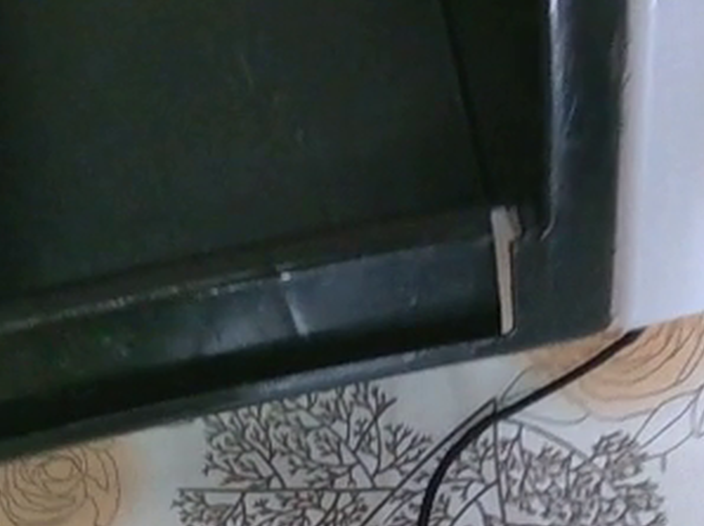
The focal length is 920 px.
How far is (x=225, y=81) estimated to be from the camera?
0.168 metres

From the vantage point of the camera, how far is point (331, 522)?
0.530ft

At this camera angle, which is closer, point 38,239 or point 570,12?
point 570,12

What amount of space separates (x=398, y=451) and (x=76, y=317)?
64 mm

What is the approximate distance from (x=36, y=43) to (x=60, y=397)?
7.2 centimetres

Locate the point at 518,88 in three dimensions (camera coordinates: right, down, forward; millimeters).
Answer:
(21, -22, 116)

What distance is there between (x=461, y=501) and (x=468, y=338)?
0.044 m

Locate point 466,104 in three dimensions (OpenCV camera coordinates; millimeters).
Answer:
(21, -28, 164)

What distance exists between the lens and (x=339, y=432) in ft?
0.536

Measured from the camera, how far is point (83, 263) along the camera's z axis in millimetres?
167

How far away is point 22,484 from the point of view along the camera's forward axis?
166 mm

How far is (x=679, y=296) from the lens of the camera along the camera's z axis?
4.98 inches

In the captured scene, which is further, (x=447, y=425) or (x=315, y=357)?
(x=447, y=425)

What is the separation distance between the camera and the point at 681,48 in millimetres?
98

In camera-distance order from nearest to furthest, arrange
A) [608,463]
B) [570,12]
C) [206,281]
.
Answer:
[570,12]
[206,281]
[608,463]

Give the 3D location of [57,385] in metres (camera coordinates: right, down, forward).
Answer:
(-0.039, 0.017, 0.129)

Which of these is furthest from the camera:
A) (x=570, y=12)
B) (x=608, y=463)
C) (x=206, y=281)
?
(x=608, y=463)

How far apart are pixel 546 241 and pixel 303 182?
0.060m

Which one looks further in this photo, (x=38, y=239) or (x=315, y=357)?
(x=38, y=239)

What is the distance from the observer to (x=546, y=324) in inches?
5.03

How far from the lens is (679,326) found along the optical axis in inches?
6.33

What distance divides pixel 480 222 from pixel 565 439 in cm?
5.9
